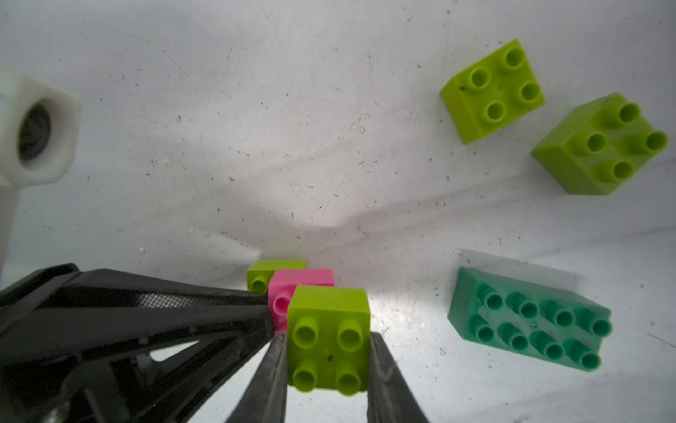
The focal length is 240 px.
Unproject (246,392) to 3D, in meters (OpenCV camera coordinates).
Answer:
(-0.023, 0.047, 0.066)

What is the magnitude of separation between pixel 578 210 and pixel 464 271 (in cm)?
6.7

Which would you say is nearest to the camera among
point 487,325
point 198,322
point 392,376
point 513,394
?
point 392,376

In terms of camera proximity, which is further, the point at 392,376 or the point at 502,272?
the point at 502,272

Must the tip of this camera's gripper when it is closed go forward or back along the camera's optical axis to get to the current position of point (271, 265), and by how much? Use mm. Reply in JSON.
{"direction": "forward", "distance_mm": 40}

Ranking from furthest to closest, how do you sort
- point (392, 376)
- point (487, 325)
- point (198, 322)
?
point (487, 325) > point (198, 322) > point (392, 376)

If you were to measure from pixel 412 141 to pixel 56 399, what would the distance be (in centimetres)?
16.7

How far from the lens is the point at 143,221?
0.523ft

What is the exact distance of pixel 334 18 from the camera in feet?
0.445

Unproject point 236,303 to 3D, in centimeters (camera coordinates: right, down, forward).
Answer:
(-4.6, 4.2, 11.5)

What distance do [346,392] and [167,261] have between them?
0.141m

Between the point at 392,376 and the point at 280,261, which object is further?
the point at 280,261

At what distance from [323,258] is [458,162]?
94mm

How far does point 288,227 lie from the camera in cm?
14.8

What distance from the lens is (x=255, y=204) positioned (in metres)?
0.149

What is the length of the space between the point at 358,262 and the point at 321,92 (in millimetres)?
96

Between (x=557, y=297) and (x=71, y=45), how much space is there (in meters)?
0.319

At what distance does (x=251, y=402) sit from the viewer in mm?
63

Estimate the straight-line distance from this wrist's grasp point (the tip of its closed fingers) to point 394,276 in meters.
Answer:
0.062

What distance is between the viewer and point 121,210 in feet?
0.528

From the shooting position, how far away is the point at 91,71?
15.6 centimetres

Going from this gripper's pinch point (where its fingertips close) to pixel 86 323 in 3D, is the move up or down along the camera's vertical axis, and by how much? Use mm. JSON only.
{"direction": "up", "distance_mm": 17}

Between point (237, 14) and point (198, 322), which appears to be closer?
point (198, 322)

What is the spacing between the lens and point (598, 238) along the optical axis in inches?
5.03

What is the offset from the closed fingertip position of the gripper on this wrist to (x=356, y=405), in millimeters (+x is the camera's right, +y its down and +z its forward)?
(16, 64, 54)

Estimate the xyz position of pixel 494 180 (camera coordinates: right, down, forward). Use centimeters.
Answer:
(9.1, -1.6, 13.2)

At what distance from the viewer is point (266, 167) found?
0.482ft
